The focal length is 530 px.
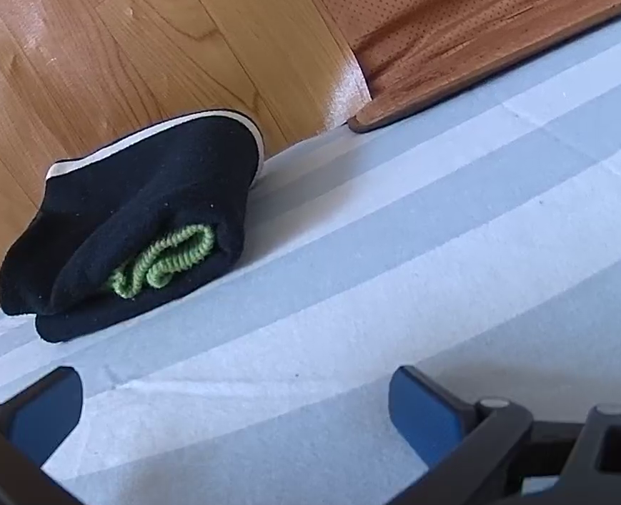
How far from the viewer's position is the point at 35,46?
420mm

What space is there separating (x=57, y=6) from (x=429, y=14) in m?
0.341

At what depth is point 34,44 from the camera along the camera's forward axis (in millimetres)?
420

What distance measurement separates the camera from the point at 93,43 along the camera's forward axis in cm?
42.6

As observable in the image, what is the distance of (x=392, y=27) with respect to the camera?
0.434m

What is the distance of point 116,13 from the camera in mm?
419

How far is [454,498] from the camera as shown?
0.068 metres

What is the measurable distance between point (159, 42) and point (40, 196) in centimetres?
18.7

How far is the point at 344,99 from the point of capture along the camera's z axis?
455 millimetres

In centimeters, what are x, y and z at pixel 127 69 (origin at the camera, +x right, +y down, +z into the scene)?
(-16.1, -16.6, 43.6)

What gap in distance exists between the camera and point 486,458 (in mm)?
78

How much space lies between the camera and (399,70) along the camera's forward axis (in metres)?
0.445

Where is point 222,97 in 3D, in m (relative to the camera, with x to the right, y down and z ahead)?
(-0.076, -0.137, 0.449)

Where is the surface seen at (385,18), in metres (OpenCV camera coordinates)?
(0.070, -0.204, 0.429)
